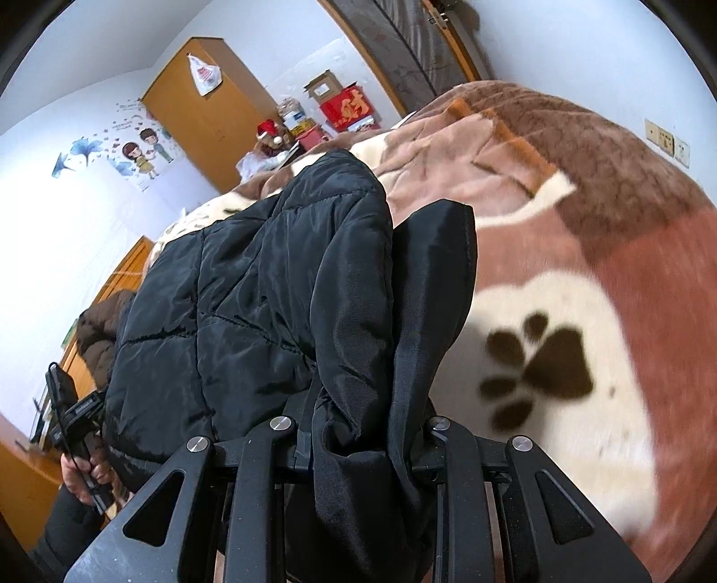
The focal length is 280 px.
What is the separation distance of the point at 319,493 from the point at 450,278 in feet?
0.280

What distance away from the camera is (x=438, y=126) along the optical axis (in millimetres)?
582

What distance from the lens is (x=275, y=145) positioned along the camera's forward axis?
175.4 centimetres

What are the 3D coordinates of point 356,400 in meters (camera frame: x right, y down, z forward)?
(0.000, 0.031, 0.085)

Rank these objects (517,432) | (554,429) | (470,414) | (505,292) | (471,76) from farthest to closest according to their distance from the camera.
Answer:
(471,76) > (505,292) > (470,414) > (517,432) > (554,429)

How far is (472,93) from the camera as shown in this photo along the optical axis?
1.863 feet

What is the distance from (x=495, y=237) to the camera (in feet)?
1.023

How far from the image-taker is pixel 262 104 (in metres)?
1.815

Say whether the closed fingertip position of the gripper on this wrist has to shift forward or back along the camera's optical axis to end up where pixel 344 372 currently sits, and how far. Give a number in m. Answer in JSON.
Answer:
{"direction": "back", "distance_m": 0.040}

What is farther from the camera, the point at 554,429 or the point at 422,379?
the point at 554,429

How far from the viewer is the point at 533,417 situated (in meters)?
0.185

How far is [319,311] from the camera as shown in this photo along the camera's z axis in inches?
3.98

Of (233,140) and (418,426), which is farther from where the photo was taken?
(233,140)

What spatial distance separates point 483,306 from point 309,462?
0.259 m

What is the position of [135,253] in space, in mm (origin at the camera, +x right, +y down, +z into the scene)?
(-1400, -308, 1317)

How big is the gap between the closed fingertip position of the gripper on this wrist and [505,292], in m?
0.216

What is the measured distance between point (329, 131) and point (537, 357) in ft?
8.496

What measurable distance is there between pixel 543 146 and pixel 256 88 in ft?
8.240

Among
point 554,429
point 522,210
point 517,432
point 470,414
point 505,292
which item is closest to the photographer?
point 554,429

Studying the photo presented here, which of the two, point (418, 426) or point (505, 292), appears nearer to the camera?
point (418, 426)

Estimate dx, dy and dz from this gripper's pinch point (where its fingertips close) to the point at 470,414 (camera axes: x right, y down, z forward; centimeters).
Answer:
(10.6, 6.9, 10.1)

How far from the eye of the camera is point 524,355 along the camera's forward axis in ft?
0.729

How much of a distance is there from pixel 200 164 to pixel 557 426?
109.66 inches

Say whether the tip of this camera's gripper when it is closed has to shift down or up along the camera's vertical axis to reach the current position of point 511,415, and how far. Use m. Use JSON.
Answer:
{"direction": "down", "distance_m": 0.064}

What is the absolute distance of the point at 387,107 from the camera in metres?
2.070

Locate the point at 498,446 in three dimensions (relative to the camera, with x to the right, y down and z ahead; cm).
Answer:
(4.5, 4.6, 7.1)

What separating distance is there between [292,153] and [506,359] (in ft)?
6.850
